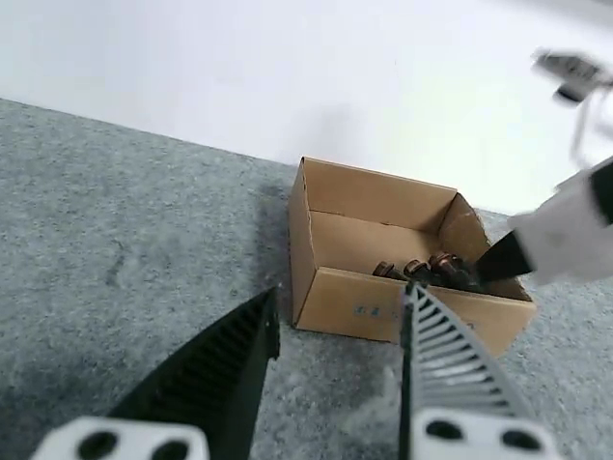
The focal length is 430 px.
Estimate the true distance between the spot at 47,64 and the white wall at 288,67.
[A] 12.5 cm
[B] 22.5 cm
[B] 22.5 cm
From the camera's point of view, which is nearer: the box at 382,303 or the spot at 586,319?
[A] the spot at 586,319
[B] the box at 382,303
[B] the box at 382,303
Which object, the spot at 532,219 or the spot at 594,330, has more distance to the camera?
[A] the spot at 594,330
[B] the spot at 532,219
[A] the spot at 594,330
Depth of the white wall at 288,67 from the viewer?
[A] 72.7 cm
[B] 128.4 cm
[C] 226.7 cm
[D] 41.1 cm
[D] 41.1 cm
Depth of the spot at 611,431 from the viewer?
[A] 39.6 cm
[B] 27.7 cm
[B] 27.7 cm
For this image, is the camera closer to the spot at 216,332 or not, when compared with the spot at 47,64?
[A] No
[B] Yes
[B] Yes
Straight-line distance, the box at 382,303 to the spot at 252,330?
[A] 16.9 cm
[B] 10.9 cm
[A] 16.9 cm
